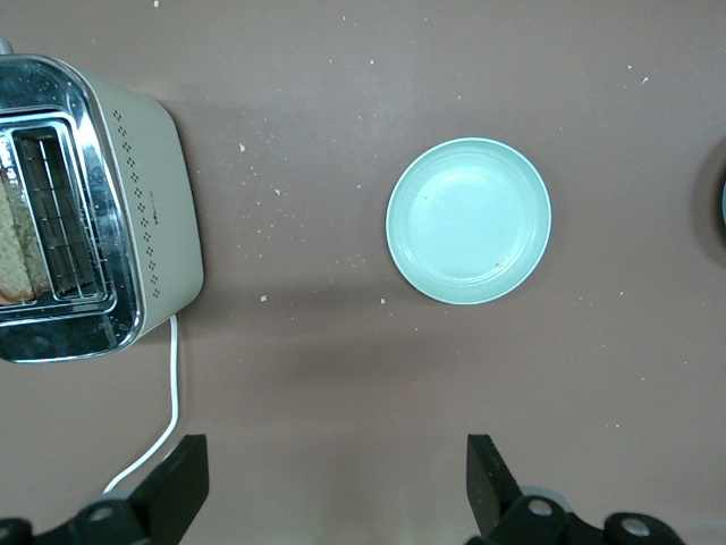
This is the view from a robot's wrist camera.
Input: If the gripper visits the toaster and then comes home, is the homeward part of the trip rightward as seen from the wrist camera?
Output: yes
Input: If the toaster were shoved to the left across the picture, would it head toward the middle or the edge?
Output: the edge
